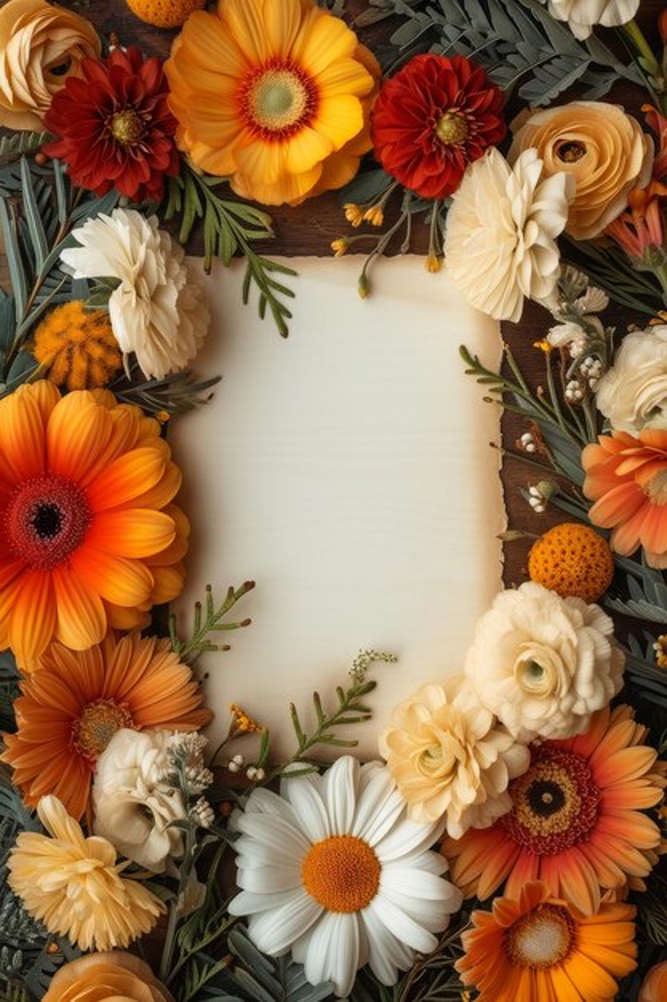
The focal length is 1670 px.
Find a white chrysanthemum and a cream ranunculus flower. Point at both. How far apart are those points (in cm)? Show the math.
White chrysanthemum: pixel (341, 874), depth ≈ 65.3 cm
Cream ranunculus flower: pixel (506, 232), depth ≈ 64.2 cm
Gap in the image plane ≈ 25.7 cm
Depth gap = 65.3 − 64.2 = 1.1 cm
Straight-line distance = √(gap in the image plane² + depth gap²) = √(25.7² + 1.1²) = 25.7 cm
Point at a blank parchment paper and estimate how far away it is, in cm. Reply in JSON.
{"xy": [344, 488], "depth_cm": 67.7}
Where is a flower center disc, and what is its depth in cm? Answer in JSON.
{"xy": [552, 802], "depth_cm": 65.6}
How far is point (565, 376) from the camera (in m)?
0.67
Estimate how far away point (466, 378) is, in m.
0.68
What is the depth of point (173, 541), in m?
0.66
